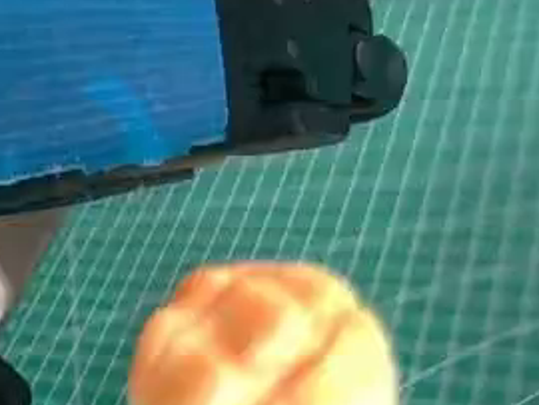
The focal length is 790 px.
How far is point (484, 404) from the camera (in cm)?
22.7
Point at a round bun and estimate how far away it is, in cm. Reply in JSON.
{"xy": [266, 396], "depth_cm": 20.2}
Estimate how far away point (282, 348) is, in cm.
20.7
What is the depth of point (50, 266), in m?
0.330
